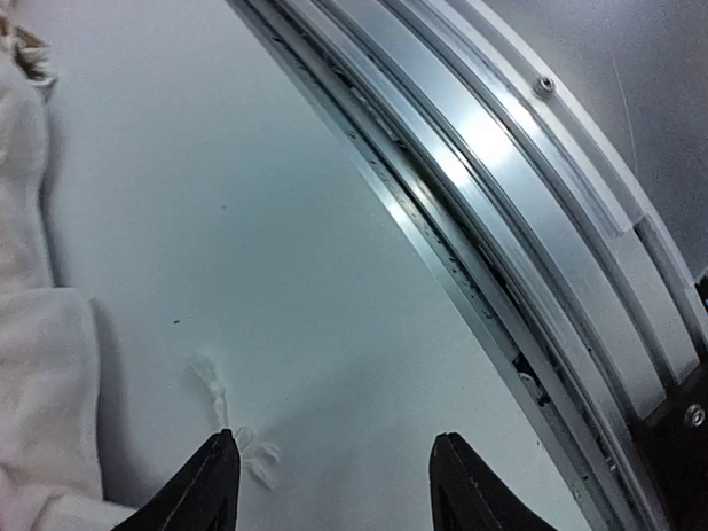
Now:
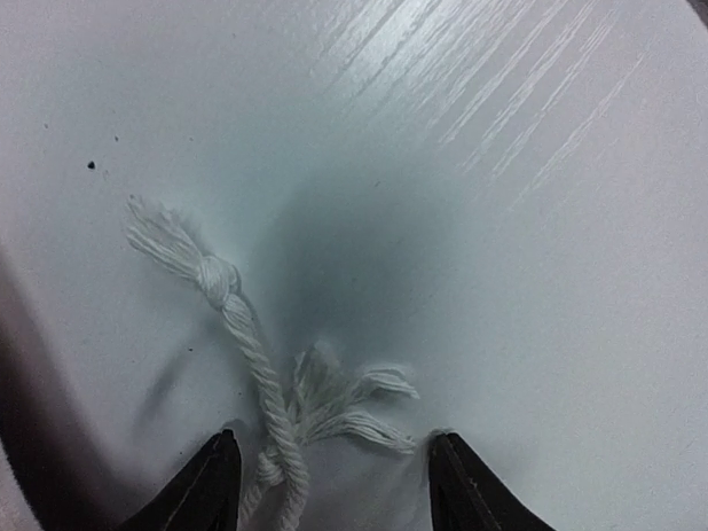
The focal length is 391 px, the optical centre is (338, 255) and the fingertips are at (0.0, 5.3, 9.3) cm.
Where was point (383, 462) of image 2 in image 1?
[260, 489]
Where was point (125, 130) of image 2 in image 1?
[196, 310]
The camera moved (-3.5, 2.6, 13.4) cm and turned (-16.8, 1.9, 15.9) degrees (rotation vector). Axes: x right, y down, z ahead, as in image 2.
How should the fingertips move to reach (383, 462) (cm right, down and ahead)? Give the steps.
In image 1: (260, 489)
Lens distortion: too large to triangulate
Depth ≈ 9.9 cm
Right of the camera ≈ 1.3 cm
Down from the camera ≈ 5.9 cm
From the fingertips = (right, down, depth) - fingertips = (1.3, 5.9, 9.9) - (0.0, 5.3, 9.3) = (1.3, 0.6, 0.6) cm
Between the fingers? yes
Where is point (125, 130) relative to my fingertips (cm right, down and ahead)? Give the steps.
In image 1: (196, 310)
Lens distortion: too large to triangulate
Depth ≈ 8.1 cm
Right of the camera ≈ -5.1 cm
Down from the camera ≈ -3.0 cm
From the fingertips = (right, down, depth) - fingertips = (-5.1, -3.0, 8.1) - (0.0, 5.3, 9.3) = (-5.1, -8.3, -1.2) cm
Between the fingers? no
